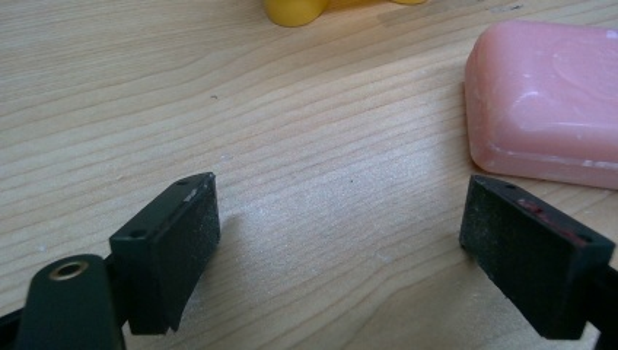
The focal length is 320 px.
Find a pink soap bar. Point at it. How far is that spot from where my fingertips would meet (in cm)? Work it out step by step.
Where the fingertips would meet: pixel (336, 196), depth: about 11.4 cm
Pink soap bar: pixel (541, 67), depth: about 9.9 cm
Ahead = object depth - fingertip depth = 9.9 - 11.4 = -1.5 cm
Right of the fingertips: about 6.4 cm
Down from the fingertips: about -4.1 cm
Straight-line distance = sqrt(ahead^2 + right^2 + down^2) = sqrt((-1.5)^2 + 6.4^2 + (-4.1)^2) = 7.7 cm
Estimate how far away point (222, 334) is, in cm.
8.9
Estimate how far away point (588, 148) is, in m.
0.09
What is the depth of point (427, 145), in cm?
11.9
